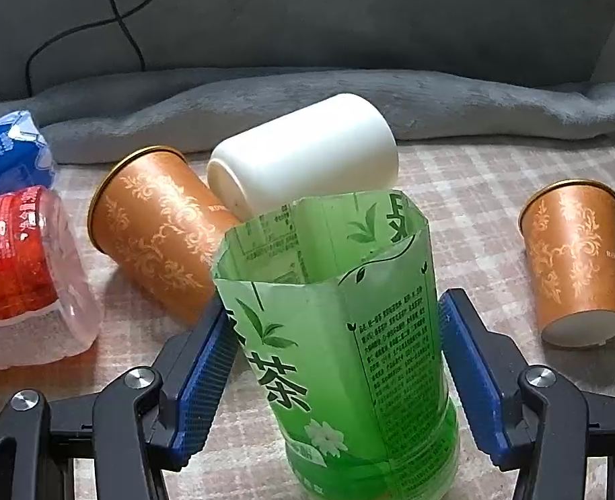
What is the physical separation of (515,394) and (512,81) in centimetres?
39.3

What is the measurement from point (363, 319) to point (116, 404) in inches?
2.18

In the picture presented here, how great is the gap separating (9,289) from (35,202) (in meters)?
0.040

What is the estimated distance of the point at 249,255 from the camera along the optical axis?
12.8 centimetres

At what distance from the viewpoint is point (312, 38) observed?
0.301 metres

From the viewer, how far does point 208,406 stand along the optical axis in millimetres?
92

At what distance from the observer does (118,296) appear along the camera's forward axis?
22.2 centimetres

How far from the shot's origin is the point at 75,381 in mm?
184

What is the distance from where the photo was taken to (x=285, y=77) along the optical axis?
296mm

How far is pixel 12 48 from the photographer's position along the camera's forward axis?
0.244 meters

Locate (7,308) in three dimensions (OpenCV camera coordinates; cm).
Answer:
(-12.4, 2.9, 13.7)

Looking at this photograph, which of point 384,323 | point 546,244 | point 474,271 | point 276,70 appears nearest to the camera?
point 384,323

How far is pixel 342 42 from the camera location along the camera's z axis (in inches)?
12.12

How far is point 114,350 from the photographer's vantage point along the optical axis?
7.86 inches

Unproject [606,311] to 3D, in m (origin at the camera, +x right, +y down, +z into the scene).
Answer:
(0.149, 0.037, 0.169)

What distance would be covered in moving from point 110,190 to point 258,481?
0.501ft

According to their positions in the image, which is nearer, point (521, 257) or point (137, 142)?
point (521, 257)

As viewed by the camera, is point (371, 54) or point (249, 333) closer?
point (249, 333)

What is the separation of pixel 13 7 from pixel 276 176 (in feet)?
0.854

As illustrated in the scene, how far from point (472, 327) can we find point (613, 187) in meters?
0.334

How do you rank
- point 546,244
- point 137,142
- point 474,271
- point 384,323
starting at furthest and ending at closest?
point 137,142, point 474,271, point 546,244, point 384,323

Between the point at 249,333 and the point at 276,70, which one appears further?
the point at 276,70

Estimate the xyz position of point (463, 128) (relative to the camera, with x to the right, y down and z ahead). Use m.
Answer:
(0.135, -0.103, 0.329)
